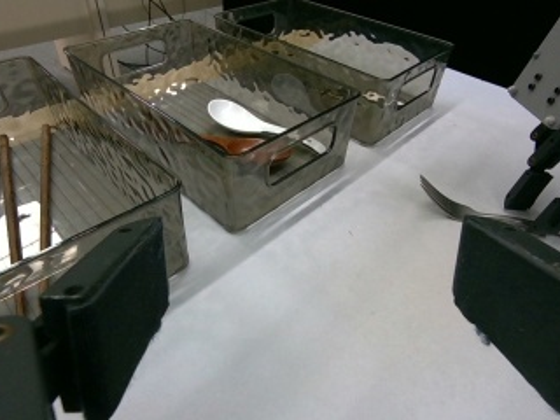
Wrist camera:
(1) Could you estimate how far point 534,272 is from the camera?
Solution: 2.7 in from the camera.
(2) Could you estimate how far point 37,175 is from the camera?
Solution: 13.6 in from the camera.
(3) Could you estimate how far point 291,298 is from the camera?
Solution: 10.5 in from the camera.
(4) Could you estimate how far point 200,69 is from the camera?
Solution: 19.3 in from the camera.
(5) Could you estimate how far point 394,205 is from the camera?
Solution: 13.5 in from the camera.
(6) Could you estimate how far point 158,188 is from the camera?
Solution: 10.5 in from the camera.
